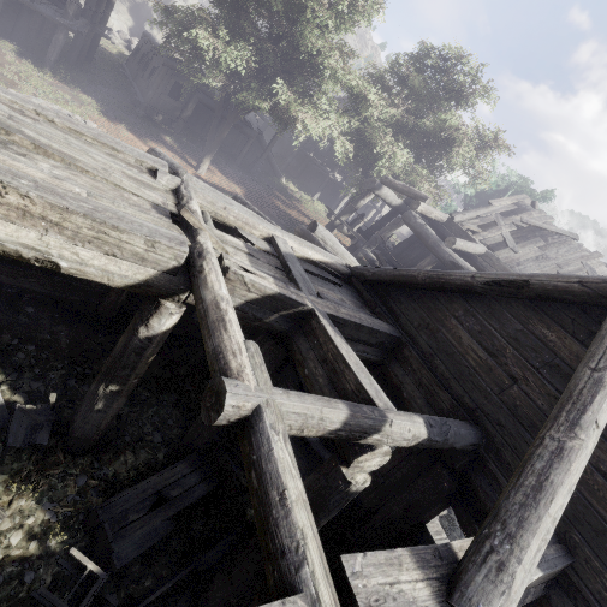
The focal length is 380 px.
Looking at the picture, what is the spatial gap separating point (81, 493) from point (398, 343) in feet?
19.9

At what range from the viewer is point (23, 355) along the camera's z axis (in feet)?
22.3

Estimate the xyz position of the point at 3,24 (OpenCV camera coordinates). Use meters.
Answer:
(-14.38, -13.38, 17.62)

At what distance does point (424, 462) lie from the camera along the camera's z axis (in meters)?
6.87

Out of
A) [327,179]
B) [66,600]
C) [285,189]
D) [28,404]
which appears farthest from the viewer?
[327,179]

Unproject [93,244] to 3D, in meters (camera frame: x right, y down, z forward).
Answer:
(-2.34, -0.67, 4.23)

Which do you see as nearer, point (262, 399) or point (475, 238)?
point (262, 399)

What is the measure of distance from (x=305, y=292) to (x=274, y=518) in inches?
157

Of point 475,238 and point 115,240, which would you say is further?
point 475,238

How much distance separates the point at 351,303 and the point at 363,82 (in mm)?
13004

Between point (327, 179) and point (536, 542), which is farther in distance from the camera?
point (327, 179)

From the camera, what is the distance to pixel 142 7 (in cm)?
3574

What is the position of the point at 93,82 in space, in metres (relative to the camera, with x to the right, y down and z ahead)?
(-11.41, -12.04, 20.18)

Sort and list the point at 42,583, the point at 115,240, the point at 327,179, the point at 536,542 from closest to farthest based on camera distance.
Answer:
the point at 536,542, the point at 115,240, the point at 42,583, the point at 327,179

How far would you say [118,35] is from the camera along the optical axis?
32.1 meters

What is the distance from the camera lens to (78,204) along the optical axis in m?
4.01

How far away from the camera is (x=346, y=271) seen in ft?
29.6

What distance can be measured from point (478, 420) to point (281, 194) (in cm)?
2385

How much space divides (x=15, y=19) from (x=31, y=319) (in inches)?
768

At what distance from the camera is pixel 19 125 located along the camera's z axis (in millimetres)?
4572

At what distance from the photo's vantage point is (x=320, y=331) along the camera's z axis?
228 inches

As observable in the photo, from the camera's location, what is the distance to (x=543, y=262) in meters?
15.7

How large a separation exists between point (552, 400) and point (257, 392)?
181 inches
